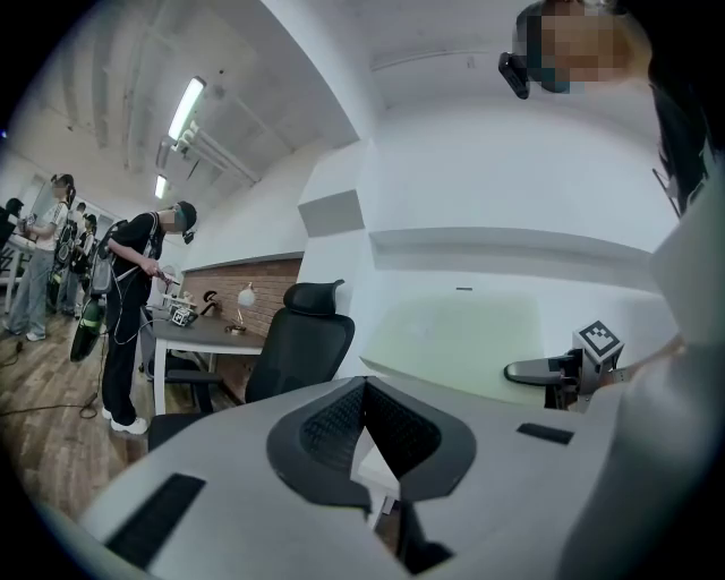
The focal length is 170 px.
Q: Find the distance between the surface at column 385, row 207 and the surface at column 457, row 262.
A: 18.6 inches
Q: Who is nearer to the camera, the surface at column 457, row 262 or the surface at column 299, row 241?
A: The surface at column 457, row 262
Q: Looking at this photo, what's the depth of the surface at column 477, row 284?
A: 28.2 inches
